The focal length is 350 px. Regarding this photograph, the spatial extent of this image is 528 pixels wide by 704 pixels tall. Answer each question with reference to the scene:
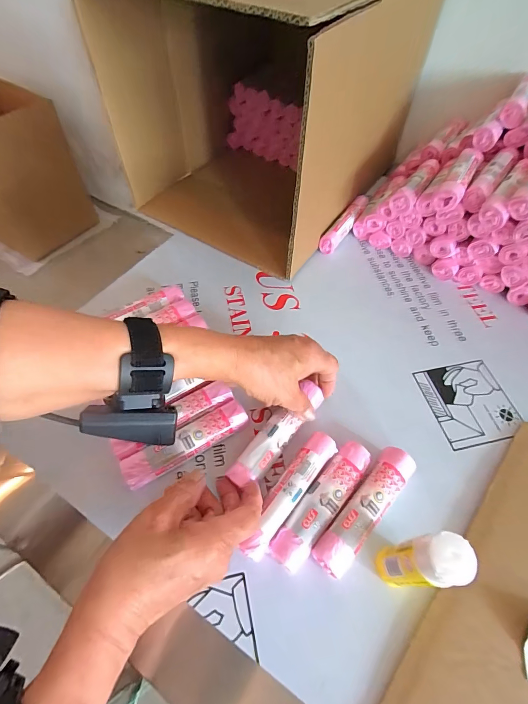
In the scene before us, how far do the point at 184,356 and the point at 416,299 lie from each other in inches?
13.72

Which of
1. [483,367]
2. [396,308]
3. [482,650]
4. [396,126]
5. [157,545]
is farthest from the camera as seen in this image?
[396,126]

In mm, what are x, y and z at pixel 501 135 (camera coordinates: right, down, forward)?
(310, -282, 457)

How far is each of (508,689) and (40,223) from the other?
1.294 meters

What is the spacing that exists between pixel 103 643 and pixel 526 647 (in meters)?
0.297

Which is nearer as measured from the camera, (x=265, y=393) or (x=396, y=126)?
(x=265, y=393)

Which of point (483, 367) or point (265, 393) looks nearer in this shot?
point (265, 393)

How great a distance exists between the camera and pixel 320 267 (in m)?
0.500

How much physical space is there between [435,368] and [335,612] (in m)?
0.270

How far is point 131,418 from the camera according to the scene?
10.40 inches

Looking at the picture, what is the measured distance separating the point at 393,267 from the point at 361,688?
0.458 m

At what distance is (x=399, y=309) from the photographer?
1.501ft

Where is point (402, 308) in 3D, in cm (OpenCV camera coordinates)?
(18.2, -5.6, 45.9)

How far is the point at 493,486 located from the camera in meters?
0.334

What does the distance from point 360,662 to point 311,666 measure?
0.117 ft

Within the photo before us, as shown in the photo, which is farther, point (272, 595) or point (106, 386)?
point (272, 595)

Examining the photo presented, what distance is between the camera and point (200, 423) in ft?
1.097

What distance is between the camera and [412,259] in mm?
510

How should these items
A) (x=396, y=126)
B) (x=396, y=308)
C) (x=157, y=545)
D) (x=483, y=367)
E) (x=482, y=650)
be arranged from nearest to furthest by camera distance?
(x=157, y=545) → (x=482, y=650) → (x=483, y=367) → (x=396, y=308) → (x=396, y=126)

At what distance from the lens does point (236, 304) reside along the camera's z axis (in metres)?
0.457

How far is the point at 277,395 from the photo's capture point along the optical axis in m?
0.288

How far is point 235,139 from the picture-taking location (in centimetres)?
66.7

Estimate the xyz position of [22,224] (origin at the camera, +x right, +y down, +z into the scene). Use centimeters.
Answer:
(-70.0, -37.0, 101.6)
